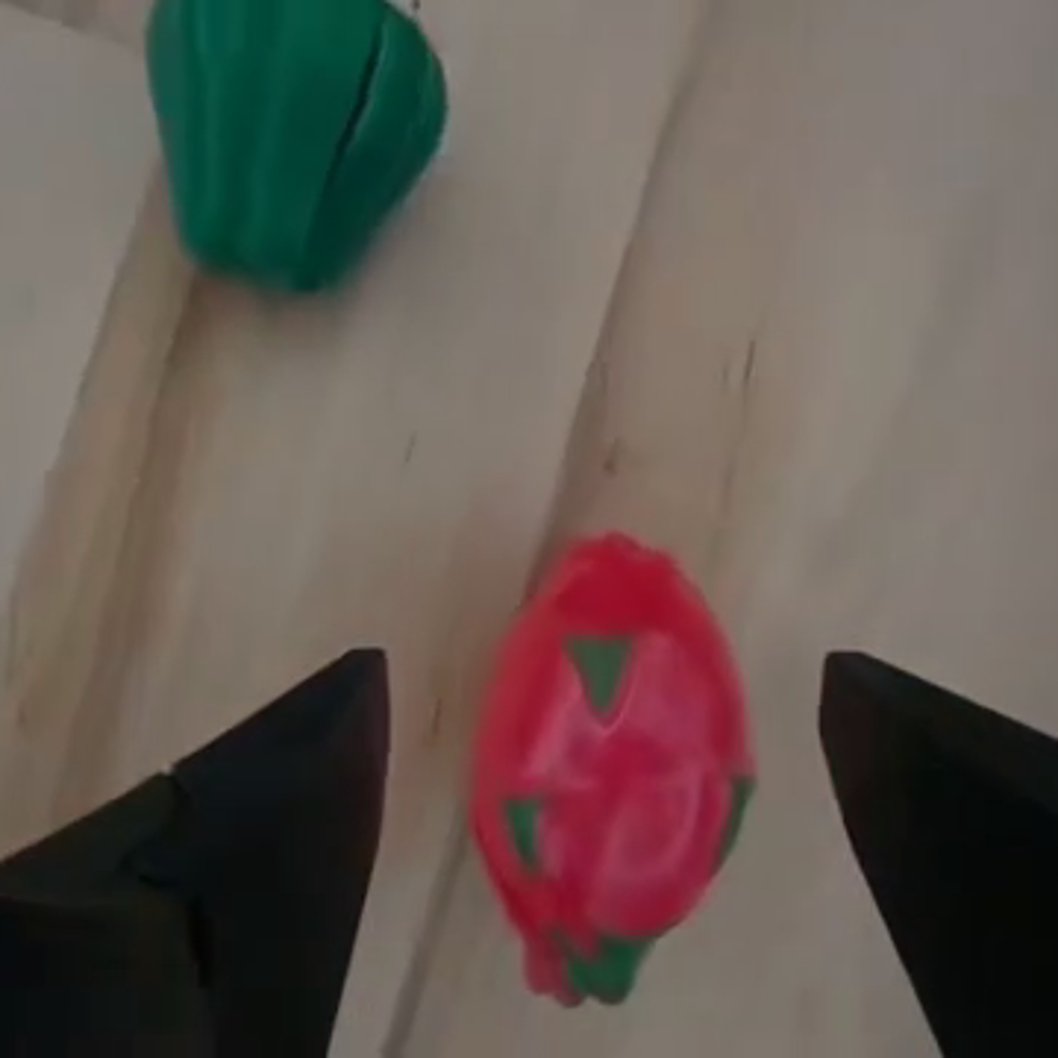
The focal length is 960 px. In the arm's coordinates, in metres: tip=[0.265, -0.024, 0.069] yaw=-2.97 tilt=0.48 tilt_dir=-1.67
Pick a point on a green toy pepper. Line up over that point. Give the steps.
Green toy pepper: pixel (295, 83)
Where the gripper would land: (552, 688)
Error right in the image ≈ -0.041 m
Error up in the image ≈ 0.095 m
Image right, in the arm's axes = (cos(yaw), sin(yaw)) = (cos(-2.97), sin(-2.97)) = (-0.985, -0.171)
Image up, in the arm's axes = (-sin(yaw), cos(yaw)) = (0.171, -0.985)
Move = error right × image right + error up × image up = -0.041 × (-0.985, -0.171) + 0.095 × (0.171, -0.985) = (0.057, -0.087) m
New position = tip + move = (0.265, -0.024) + (0.057, -0.087) = (0.322, -0.111) m
Distance to move = √(0.057² + (-0.087)²) = 0.104 m
Already lined up (within 0.02 m)? 0.104 ≥ 0.02, so no
